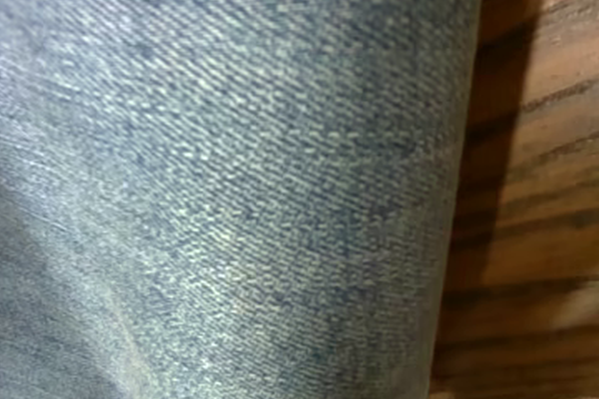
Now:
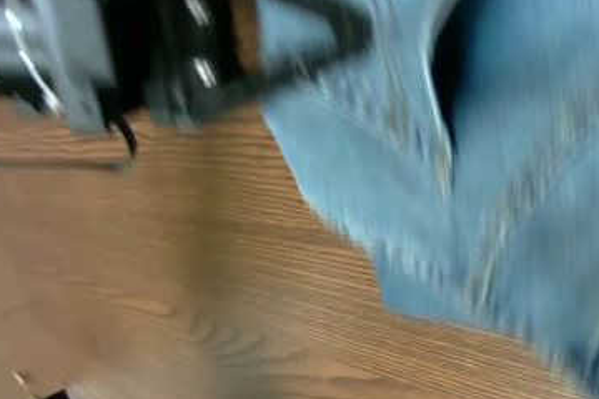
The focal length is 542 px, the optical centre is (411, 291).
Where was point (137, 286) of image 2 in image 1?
out of view
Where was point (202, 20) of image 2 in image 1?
out of view
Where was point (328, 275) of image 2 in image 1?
out of view
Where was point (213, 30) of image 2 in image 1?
out of view
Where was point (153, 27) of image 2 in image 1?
out of view
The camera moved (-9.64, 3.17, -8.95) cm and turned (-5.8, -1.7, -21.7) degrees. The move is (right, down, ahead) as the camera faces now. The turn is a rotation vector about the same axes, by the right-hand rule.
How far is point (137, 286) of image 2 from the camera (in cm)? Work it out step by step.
Match in image 1: out of view, so can't triangulate
Depth by eye ≈ 52.6 cm
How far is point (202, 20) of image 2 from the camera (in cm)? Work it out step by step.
Match in image 1: out of view, so can't triangulate
Depth by eye ≈ 19.0 cm
